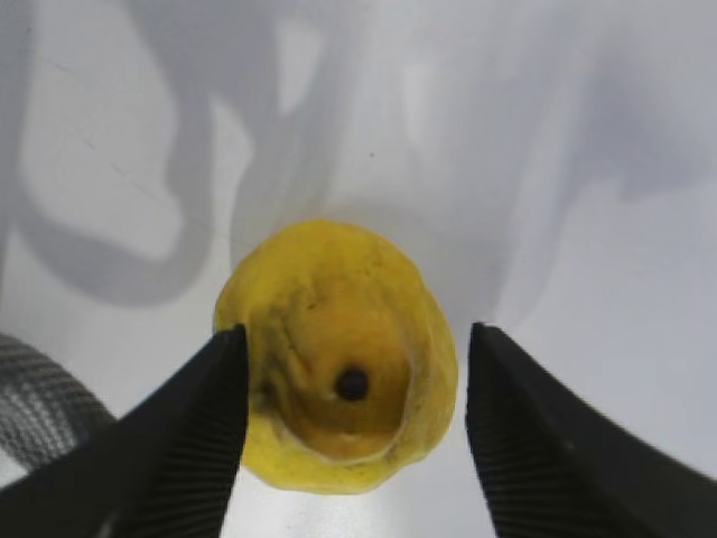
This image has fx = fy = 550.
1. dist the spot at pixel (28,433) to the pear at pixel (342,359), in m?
0.072 m
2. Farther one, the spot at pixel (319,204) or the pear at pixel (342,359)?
the spot at pixel (319,204)
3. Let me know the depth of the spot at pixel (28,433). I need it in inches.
4.9 in
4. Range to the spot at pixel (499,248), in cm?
19.2 cm
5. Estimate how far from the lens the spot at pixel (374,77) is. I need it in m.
0.177 m
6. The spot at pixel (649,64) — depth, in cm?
17.9 cm
